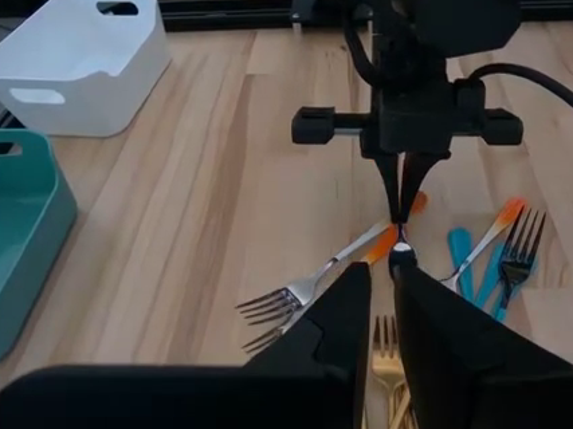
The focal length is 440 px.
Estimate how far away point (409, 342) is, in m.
0.090
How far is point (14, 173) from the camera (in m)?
0.408
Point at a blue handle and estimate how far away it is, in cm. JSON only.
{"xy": [459, 240], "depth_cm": 38.2}
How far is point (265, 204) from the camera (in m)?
0.420
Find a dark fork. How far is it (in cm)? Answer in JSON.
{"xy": [525, 235], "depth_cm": 38.5}
